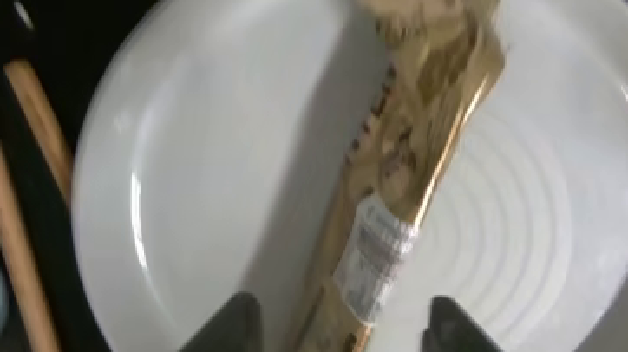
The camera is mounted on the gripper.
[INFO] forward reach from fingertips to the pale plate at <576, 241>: 7.1 cm
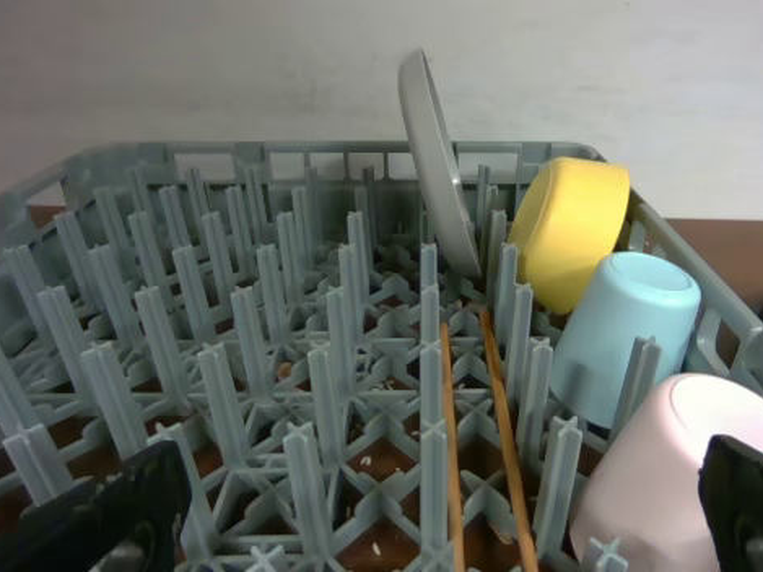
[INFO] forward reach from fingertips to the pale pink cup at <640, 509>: 6.9 cm
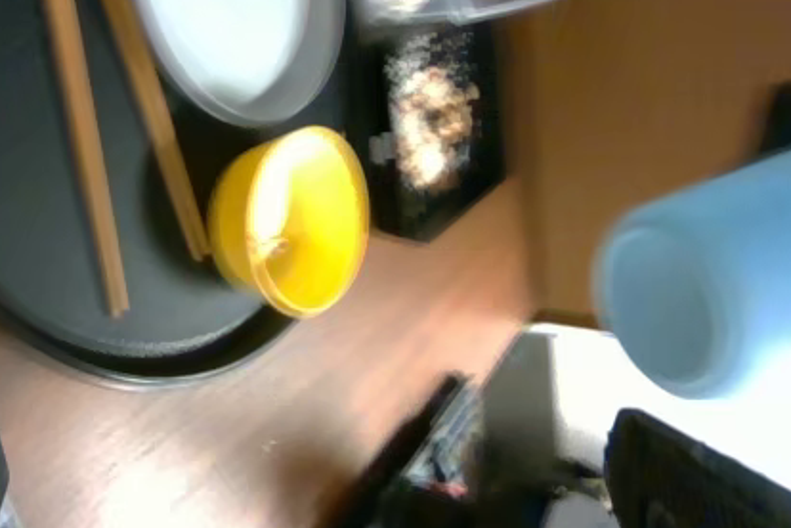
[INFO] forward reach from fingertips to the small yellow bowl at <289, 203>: 32.7 cm
